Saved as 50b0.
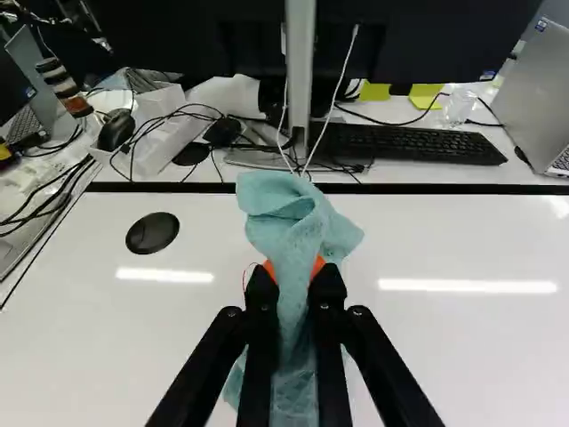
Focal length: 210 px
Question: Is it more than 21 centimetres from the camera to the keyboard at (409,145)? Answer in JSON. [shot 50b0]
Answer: {"result": true}

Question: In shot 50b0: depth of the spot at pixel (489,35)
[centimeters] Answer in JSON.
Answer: {"result_cm": 35.7}

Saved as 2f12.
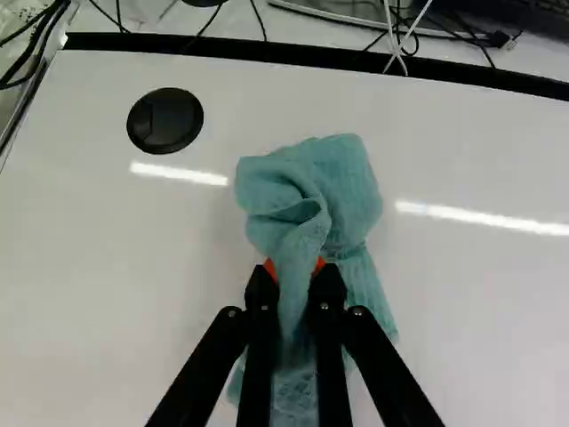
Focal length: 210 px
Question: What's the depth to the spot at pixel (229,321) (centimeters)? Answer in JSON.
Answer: {"result_cm": 11.9}

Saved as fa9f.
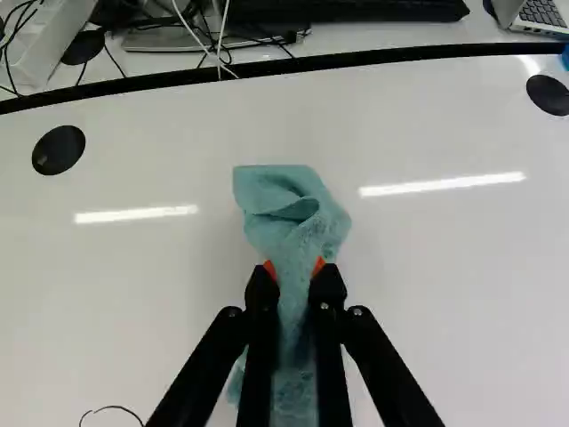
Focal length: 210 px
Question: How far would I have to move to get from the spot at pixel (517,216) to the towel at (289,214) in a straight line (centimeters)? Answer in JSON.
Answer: {"result_cm": 34.4}

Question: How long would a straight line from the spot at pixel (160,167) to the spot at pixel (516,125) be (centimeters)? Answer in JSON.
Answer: {"result_cm": 56.3}

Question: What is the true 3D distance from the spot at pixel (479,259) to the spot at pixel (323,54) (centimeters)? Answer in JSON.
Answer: {"result_cm": 40.3}

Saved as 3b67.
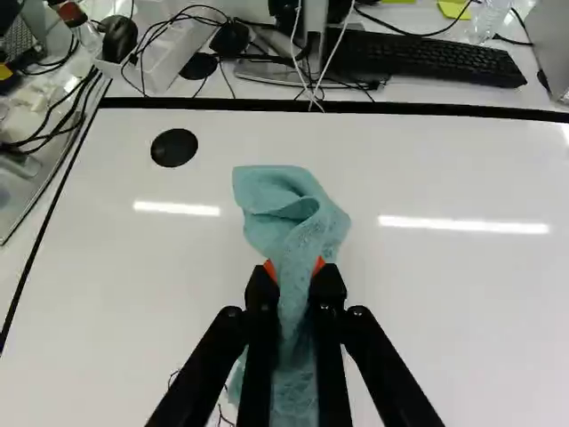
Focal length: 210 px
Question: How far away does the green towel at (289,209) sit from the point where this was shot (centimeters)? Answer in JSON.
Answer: {"result_cm": 16.5}

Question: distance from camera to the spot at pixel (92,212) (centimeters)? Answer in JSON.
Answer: {"result_cm": 34.8}

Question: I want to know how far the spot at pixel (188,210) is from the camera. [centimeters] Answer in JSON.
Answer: {"result_cm": 35.7}

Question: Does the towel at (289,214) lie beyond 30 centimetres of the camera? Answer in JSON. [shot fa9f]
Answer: {"result": false}

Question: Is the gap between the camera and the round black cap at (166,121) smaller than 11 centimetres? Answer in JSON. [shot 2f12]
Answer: {"result": false}

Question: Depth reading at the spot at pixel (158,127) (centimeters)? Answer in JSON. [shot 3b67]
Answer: {"result_cm": 41.7}

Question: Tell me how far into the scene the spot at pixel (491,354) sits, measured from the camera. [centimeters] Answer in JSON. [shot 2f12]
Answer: {"result_cm": 19.3}

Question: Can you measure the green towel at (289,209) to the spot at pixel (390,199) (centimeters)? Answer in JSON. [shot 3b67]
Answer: {"result_cm": 26.8}

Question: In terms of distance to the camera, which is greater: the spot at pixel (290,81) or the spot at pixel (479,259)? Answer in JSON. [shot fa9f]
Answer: {"result": "spot at pixel (290,81)"}

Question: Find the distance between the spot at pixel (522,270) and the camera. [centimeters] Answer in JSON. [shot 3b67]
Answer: {"result_cm": 32.5}

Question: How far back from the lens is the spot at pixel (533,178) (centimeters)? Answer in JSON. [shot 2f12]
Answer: {"result_cm": 23.2}

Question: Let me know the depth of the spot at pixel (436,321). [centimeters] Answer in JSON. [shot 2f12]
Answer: {"result_cm": 19.8}

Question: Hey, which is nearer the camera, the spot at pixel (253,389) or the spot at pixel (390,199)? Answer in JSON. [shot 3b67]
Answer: {"result": "spot at pixel (253,389)"}

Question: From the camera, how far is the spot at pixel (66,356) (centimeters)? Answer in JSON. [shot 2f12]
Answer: {"result_cm": 18.4}

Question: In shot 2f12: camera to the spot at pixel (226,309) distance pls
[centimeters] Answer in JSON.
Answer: {"result_cm": 12.4}

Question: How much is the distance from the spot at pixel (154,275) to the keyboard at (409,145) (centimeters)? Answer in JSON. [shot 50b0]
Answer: {"result_cm": 56.1}

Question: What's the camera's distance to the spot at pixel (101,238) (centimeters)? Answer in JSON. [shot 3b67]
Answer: {"result_cm": 33.0}

